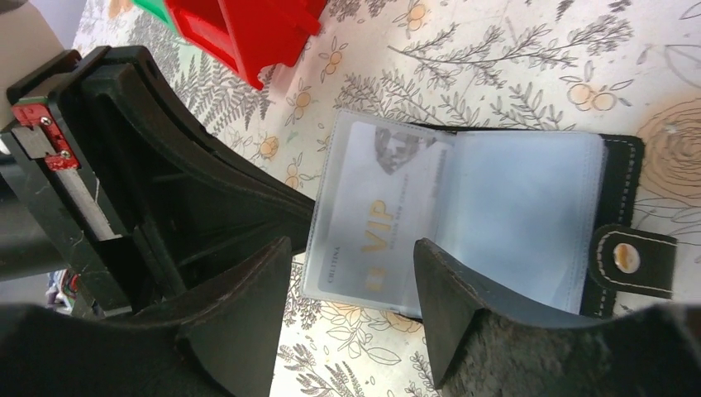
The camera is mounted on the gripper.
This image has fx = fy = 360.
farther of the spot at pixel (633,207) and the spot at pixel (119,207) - The spot at pixel (633,207).
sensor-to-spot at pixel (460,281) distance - 0.095 meters.
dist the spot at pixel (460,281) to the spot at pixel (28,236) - 0.142 meters.
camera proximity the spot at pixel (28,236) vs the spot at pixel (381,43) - The spot at pixel (28,236).
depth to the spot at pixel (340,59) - 0.242 meters.
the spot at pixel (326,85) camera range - 0.245 meters.
